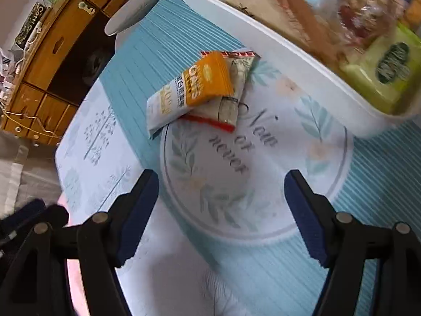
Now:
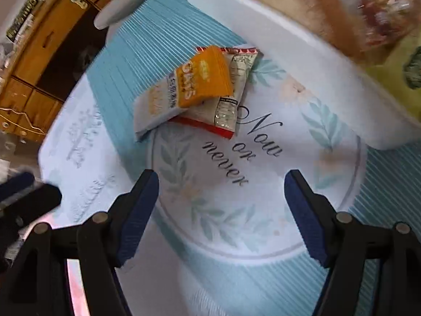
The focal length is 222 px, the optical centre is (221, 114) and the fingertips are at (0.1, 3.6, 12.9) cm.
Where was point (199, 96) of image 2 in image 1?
[204, 96]
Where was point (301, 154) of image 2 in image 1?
[295, 144]
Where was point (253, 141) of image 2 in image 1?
[252, 134]
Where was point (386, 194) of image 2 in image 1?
[372, 179]
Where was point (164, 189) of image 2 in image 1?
[175, 178]
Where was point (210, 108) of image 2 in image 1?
[214, 106]
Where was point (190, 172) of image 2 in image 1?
[198, 163]
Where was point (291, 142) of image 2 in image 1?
[285, 134]
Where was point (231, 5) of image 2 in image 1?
[227, 16]
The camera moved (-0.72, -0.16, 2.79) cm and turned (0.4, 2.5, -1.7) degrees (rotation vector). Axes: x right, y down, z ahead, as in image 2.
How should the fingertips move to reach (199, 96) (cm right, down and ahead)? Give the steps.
Match in image 1: (204, 96)
Lens distortion: small
With the camera's turn undone = (204, 96) rotated by (-0.4, -2.5, 1.7) degrees = (195, 97)
Disparity in x = 195 - 199 = -4 px, too small to triangulate
Estimated depth ≈ 18.5 cm
Right of the camera = (x - centre x) * depth / focal length = (199 - 221) * 18.5 / 222 = -1.8 cm
Down from the camera = (y - centre y) * depth / focal length = (96 - 114) * 18.5 / 222 = -1.5 cm
From the fingertips = (right, down, depth) - fingertips = (-1.8, -1.5, 18.5) - (0.1, 3.6, 12.9) = (-1.9, -5.1, 5.6) cm
Between the fingers? no
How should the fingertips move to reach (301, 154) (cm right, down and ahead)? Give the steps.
Match in image 1: (295, 144)
Lens distortion: too large to triangulate
Estimated depth ≈ 17.0 cm
Right of the camera ≈ 6.5 cm
Down from the camera ≈ 3.3 cm
From the fingertips = (right, down, depth) - fingertips = (6.5, 3.3, 17.0) - (0.1, 3.6, 12.9) = (6.4, -0.3, 4.1) cm
Between the fingers? no
